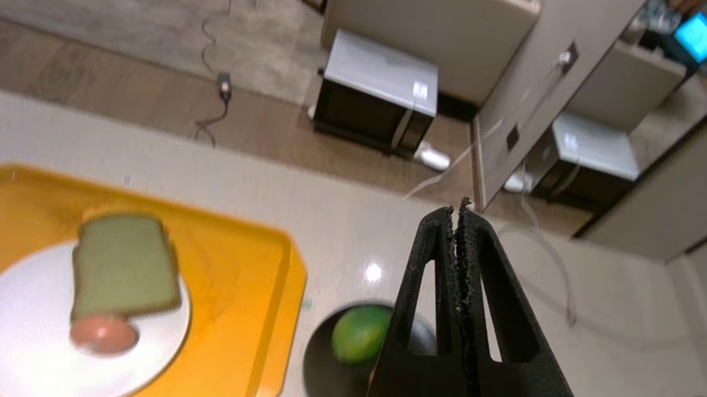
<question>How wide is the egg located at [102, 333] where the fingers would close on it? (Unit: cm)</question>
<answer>4.2 cm</answer>
